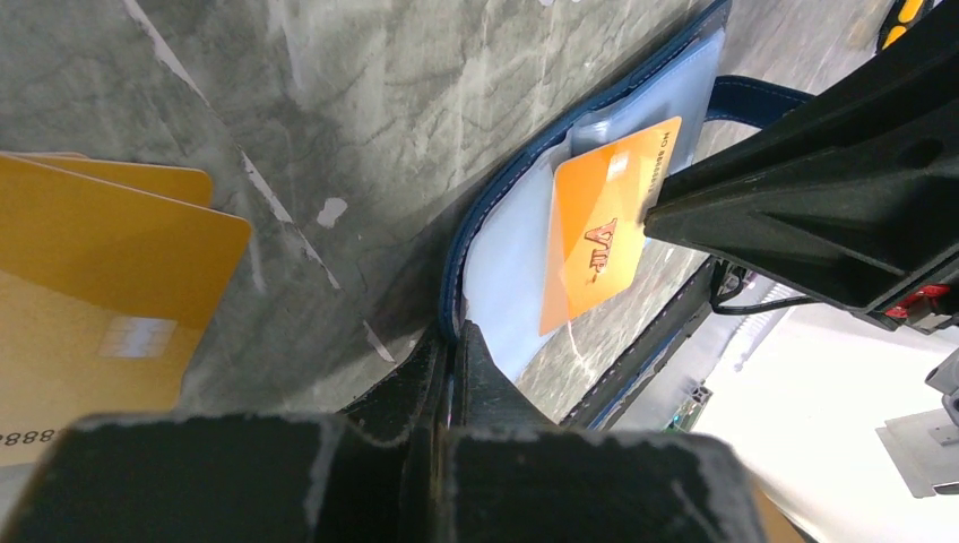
If the arm slides the gold card @ (x=121, y=257) to the right in the image, does that move it toward or away from the orange-gold credit card @ (x=607, y=183)?
toward
To get the gold card @ (x=121, y=257) farther from the gripper, should someone slide it right or left in the camera image?
left
Which way should the gripper move sideways to back away from the orange-gold credit card @ (x=607, y=183), right or left, from the camera's view?
left
If a flash went off at the camera, which object would its light reach first, the gold card @ (x=121, y=257) or the orange-gold credit card @ (x=607, y=183)?
the gold card
